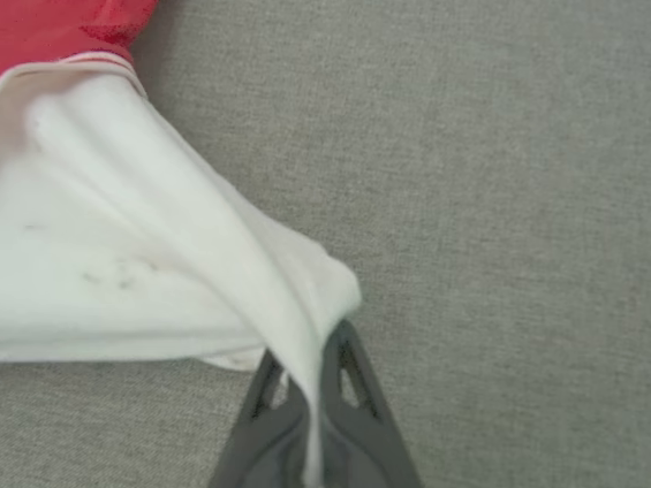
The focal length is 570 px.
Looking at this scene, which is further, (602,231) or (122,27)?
(122,27)

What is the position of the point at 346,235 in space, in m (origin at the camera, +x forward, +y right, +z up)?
(0.199, 0.007, 0.003)

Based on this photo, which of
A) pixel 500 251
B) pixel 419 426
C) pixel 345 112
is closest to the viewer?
pixel 419 426

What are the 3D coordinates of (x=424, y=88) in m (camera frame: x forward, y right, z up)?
(0.227, 0.038, 0.060)

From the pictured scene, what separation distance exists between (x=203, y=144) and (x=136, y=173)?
63mm

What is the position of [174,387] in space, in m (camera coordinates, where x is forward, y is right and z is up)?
(0.178, -0.049, -0.046)

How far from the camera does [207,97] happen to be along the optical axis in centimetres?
22.6

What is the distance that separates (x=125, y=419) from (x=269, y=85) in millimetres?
137

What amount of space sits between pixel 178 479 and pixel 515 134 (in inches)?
6.75

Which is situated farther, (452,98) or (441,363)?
(452,98)

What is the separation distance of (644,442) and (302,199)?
0.451 feet

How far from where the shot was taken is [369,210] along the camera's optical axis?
0.668ft

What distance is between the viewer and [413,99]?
0.225 m

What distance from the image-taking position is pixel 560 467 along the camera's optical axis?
169 millimetres

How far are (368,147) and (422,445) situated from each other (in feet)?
0.357

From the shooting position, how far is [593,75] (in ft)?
0.760

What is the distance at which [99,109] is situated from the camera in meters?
0.169

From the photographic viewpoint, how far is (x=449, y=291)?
0.627ft

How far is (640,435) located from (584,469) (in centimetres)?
2.1

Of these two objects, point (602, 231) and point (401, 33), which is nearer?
point (602, 231)

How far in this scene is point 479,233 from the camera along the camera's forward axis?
0.201 m

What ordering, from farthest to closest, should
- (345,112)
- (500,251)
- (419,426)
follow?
(345,112), (500,251), (419,426)

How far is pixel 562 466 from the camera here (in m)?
0.169
